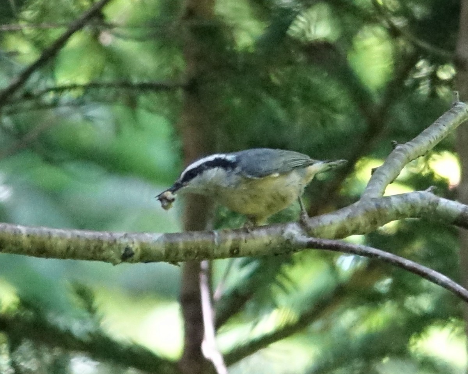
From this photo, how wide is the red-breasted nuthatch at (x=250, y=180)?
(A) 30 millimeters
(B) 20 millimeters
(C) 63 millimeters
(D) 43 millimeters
D
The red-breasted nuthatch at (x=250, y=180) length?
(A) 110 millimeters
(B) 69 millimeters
A
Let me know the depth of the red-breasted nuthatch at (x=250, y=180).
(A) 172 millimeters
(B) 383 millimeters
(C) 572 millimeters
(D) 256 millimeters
C
